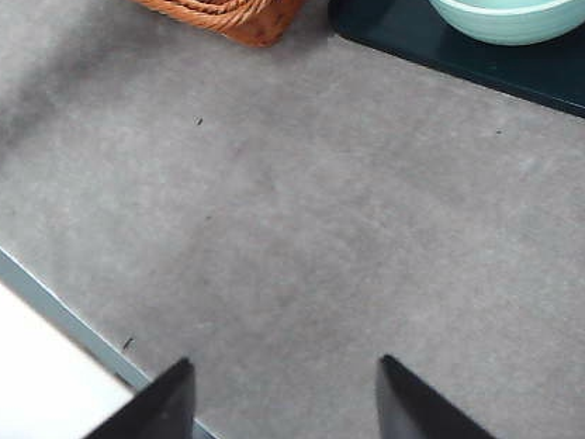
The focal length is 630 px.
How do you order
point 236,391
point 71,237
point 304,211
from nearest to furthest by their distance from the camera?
point 236,391 → point 304,211 → point 71,237

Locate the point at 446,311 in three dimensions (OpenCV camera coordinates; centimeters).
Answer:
(7.8, 4.7, 32.3)

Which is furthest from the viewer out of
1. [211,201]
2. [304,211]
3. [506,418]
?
[211,201]

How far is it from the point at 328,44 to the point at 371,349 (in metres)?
0.211

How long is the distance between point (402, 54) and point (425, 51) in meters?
0.014

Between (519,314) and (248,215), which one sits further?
(248,215)

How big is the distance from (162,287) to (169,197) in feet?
0.208

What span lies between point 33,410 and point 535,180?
1.046ft

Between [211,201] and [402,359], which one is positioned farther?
[211,201]

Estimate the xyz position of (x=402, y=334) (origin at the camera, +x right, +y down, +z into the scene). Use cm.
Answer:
(5.7, 5.9, 32.5)

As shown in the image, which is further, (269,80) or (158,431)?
(269,80)

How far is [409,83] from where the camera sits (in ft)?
1.285

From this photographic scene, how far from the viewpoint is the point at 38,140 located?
483 millimetres

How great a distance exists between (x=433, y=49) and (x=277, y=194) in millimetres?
131

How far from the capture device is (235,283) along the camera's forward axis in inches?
14.61

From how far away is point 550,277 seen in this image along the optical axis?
31.4 centimetres

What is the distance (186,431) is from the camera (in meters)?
0.112

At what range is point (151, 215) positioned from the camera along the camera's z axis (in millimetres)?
415

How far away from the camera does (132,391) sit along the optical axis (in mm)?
367

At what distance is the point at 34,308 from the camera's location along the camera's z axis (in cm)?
41.9

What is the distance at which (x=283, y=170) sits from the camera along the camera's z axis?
394mm

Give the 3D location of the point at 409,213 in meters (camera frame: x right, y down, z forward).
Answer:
(0.065, -0.004, 0.353)

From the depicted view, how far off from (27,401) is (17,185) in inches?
6.53
